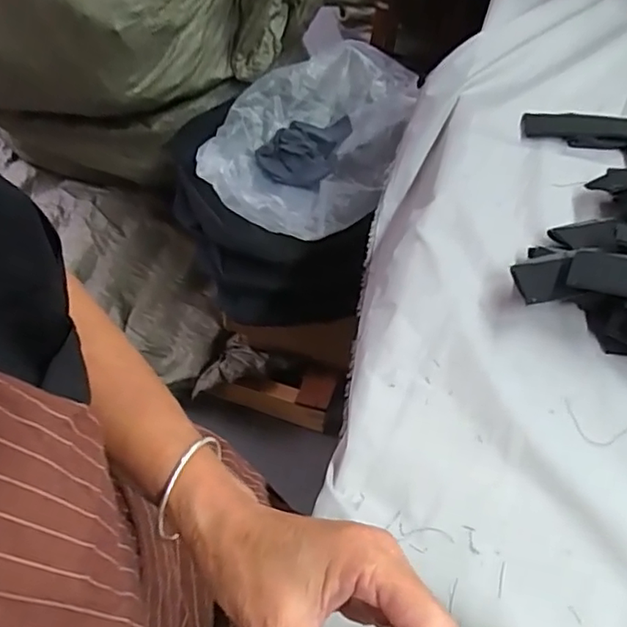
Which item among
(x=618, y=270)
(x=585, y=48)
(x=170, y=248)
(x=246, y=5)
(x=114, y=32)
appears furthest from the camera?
(x=170, y=248)

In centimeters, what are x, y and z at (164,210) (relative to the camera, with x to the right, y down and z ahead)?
(-39.0, -26.5, 154.4)

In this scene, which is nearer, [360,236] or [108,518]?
[108,518]

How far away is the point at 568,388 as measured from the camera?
1.557ft

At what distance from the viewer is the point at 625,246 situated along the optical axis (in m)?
0.500

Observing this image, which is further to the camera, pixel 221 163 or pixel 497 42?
pixel 221 163

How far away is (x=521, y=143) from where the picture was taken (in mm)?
673

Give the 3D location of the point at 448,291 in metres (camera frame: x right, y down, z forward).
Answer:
(0.123, -0.019, 0.535)

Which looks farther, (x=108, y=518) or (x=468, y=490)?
(x=468, y=490)

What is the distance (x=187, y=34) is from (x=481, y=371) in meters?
0.911

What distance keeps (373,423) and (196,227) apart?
666 millimetres

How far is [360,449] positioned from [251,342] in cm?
82.2

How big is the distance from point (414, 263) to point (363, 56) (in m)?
0.671

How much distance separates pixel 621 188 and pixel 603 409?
249 mm

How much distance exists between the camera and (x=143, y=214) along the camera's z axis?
1.547 metres

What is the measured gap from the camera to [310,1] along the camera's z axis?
1.143m

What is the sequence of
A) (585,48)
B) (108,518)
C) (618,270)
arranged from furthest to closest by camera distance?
(585,48), (618,270), (108,518)

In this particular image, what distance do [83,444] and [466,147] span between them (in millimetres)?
565

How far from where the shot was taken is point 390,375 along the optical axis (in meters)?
0.484

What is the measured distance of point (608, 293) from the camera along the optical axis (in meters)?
0.474

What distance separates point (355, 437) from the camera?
17.50 inches

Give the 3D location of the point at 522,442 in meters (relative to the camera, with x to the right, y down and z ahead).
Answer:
(0.161, 0.100, 0.446)

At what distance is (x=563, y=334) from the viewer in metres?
0.511
